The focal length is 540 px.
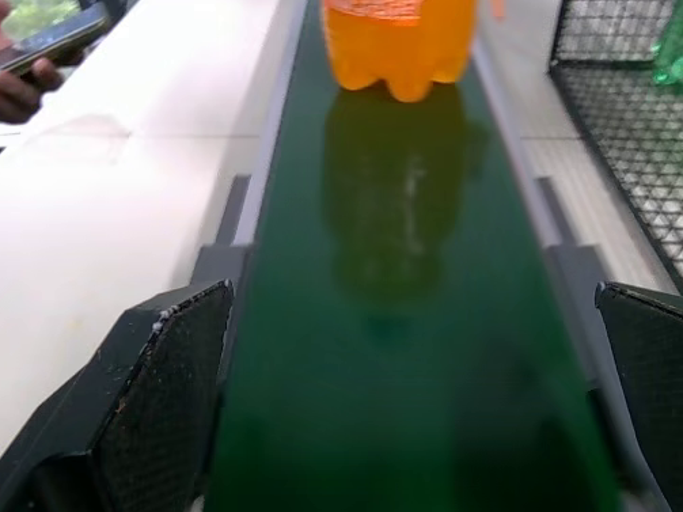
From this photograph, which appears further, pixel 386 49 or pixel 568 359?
pixel 386 49

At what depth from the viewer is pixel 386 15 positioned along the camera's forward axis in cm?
19.7

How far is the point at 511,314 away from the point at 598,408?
0.101ft

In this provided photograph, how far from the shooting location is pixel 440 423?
11.0 cm

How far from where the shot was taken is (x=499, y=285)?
0.141m

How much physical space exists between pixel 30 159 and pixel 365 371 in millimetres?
296

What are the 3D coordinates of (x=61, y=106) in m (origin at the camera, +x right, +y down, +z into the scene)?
(-0.204, -0.110, 0.399)

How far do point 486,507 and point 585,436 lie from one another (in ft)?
0.085

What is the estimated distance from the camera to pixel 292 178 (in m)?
0.185

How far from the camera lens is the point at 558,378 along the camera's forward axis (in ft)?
0.380

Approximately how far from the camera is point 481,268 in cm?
14.7

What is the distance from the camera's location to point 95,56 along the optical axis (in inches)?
18.54

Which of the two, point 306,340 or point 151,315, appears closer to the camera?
point 151,315

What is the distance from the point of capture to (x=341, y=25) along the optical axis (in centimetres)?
20.6

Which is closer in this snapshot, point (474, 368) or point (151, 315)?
point (151, 315)

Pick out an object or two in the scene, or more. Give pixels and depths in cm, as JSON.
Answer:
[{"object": "bottle", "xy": [402, 10], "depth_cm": 19.5}]

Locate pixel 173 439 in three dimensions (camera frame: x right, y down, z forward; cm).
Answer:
(-2.3, 2.5, 7.3)

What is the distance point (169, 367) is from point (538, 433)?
0.245 feet
